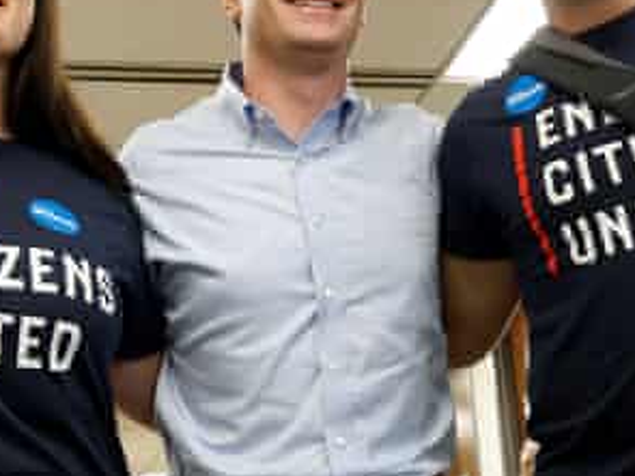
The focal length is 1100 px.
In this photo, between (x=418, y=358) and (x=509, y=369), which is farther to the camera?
(x=509, y=369)

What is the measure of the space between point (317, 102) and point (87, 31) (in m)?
2.62

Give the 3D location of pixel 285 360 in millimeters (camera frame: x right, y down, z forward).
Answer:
(-45, 172, 1549)

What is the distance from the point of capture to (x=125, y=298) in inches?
62.2

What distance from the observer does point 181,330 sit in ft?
5.32

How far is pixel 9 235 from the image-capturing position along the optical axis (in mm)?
1437

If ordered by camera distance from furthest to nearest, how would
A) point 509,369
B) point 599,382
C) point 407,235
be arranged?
point 509,369 > point 407,235 > point 599,382

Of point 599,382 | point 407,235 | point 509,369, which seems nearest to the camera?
point 599,382

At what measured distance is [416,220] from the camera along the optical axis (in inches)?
65.8

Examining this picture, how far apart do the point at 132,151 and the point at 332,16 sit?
15.4 inches

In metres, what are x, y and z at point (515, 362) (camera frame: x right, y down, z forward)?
(1.20, 0.76, 6.65)

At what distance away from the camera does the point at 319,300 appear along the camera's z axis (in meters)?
1.58

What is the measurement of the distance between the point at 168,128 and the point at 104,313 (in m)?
0.43

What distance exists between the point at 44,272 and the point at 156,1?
2.74 metres

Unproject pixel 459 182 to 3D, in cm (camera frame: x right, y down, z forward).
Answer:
(21, -8, 161)

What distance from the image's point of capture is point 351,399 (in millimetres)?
1530

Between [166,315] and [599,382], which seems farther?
[166,315]

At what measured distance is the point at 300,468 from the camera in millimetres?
1484

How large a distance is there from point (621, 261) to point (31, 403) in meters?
0.76

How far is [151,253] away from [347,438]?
1.33ft

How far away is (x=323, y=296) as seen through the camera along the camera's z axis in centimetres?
158

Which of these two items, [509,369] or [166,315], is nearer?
[166,315]

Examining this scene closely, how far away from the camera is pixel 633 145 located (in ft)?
4.66
